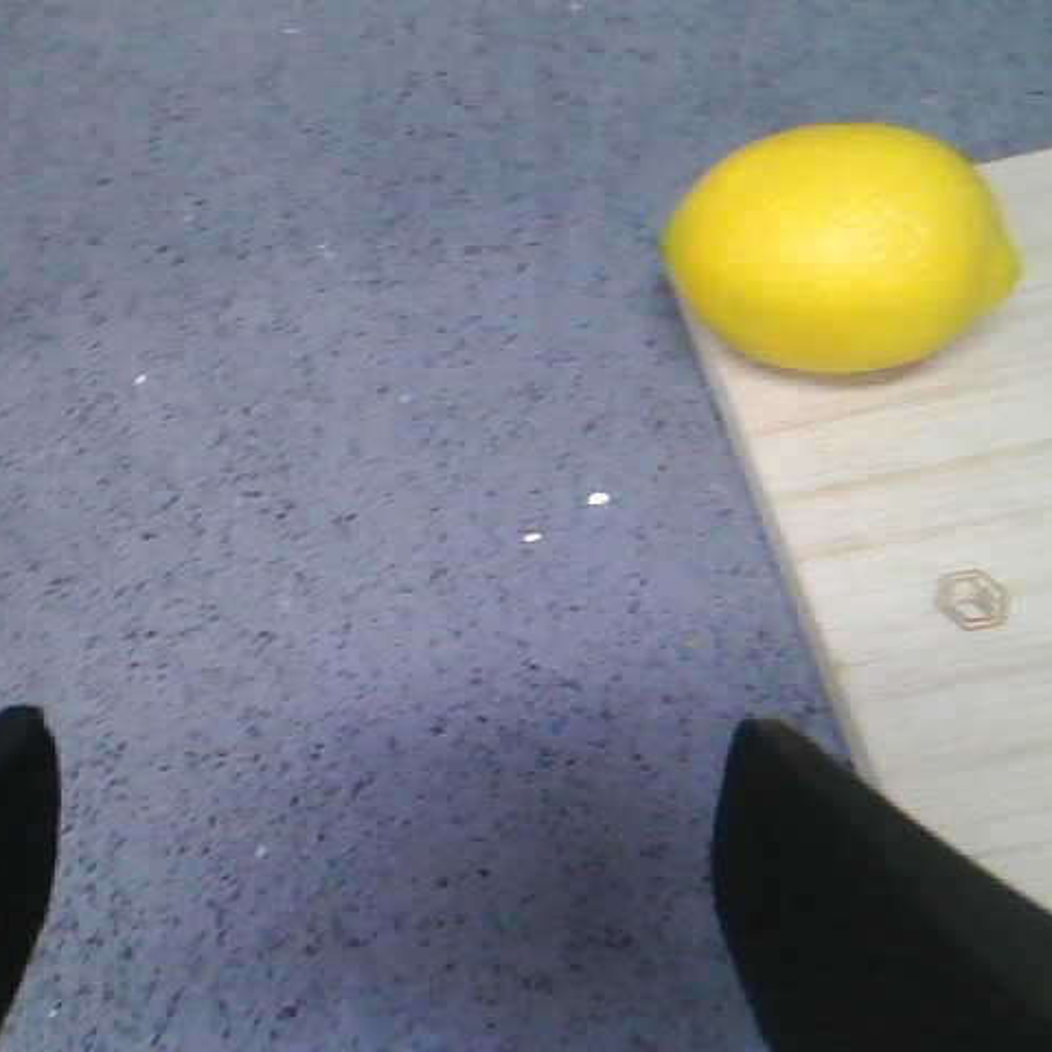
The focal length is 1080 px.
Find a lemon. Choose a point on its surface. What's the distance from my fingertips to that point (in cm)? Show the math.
Where the fingertips would meet: at (391, 789), depth ~ 11.6 cm
Lemon: at (836, 246), depth ~ 27.1 cm
Ahead = object depth - fingertip depth = 27.1 - 11.6 = 15.5 cm
Right of the fingertips ~ 11.0 cm
Down from the fingertips ~ -9.2 cm
Straight-line distance = sqrt(ahead**2 + right**2 + down**2) = sqrt(15.5**2 + 11.0**2 + (-9.2)**2) = 21.1 cm
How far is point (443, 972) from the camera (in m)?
0.280
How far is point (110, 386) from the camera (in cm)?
37.8
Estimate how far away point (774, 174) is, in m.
0.282
